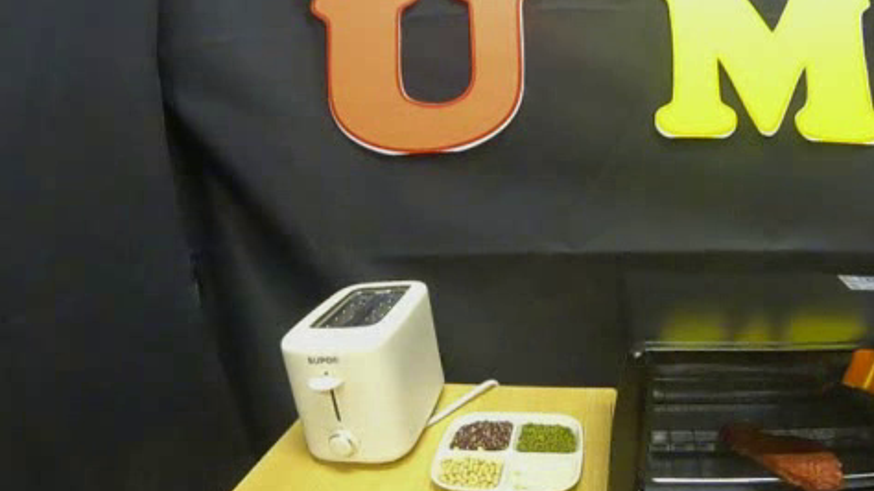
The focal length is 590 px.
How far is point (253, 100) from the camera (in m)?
0.65
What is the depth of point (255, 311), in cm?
76.2
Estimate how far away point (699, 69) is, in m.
0.67
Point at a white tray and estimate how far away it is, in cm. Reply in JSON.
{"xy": [531, 471], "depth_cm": 54.1}
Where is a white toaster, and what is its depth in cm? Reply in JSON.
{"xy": [358, 347], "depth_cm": 50.9}
